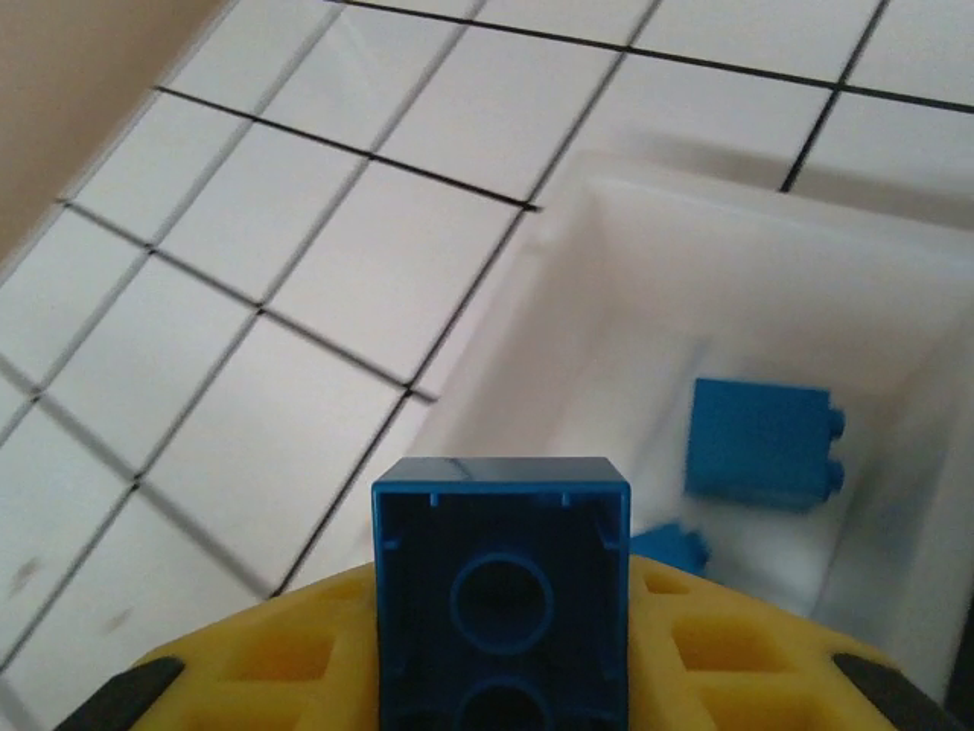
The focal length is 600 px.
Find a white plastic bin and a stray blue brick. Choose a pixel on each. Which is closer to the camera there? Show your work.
White plastic bin: at (655, 280), depth ≈ 19.8 cm
Stray blue brick: at (502, 555), depth ≈ 6.8 cm
Comparison: 6.8 < 19.8
Closer: stray blue brick
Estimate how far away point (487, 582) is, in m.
0.071
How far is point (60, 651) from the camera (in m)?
0.259
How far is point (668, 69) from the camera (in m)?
0.284
